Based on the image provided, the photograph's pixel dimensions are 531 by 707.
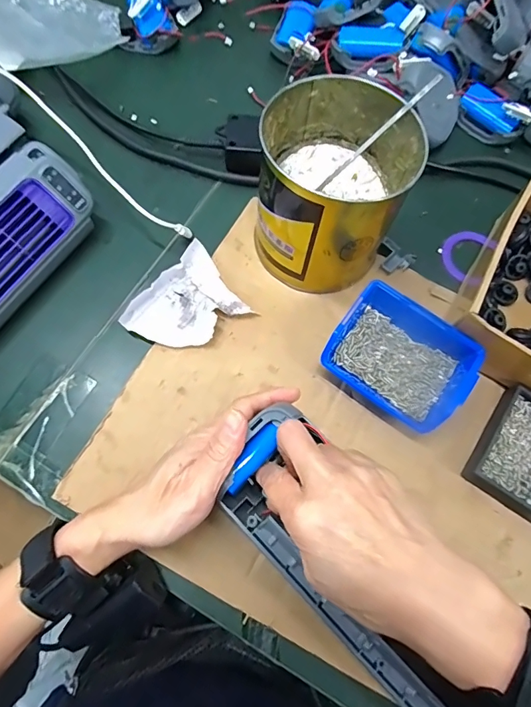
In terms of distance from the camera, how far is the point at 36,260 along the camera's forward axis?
0.37 meters

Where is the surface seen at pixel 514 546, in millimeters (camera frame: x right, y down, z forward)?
(197, 153, 347)

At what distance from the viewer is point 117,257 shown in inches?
16.38

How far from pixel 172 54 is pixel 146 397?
0.40 m

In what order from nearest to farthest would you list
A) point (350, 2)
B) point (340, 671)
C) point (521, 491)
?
point (340, 671) < point (521, 491) < point (350, 2)

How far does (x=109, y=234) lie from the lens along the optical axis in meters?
0.42

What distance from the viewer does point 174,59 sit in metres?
0.49

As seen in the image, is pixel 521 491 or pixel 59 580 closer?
pixel 59 580

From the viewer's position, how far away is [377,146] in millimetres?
373

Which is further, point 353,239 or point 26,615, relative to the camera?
point 353,239

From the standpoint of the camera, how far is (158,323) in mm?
385

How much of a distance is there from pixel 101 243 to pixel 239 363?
0.18 m

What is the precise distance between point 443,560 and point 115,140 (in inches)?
18.82

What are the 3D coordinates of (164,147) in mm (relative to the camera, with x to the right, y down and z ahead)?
(-104, -212, 450)

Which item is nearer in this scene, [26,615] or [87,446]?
[26,615]

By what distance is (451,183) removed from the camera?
46.2cm

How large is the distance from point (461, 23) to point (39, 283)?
49.8 centimetres

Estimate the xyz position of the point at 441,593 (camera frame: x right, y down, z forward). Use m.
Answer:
(0.085, 0.116, 0.211)

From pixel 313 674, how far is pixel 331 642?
25mm

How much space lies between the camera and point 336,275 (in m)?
0.39

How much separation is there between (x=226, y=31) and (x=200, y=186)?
216 mm

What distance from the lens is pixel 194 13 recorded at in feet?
1.69

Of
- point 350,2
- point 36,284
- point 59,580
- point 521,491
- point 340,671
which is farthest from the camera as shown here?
point 350,2
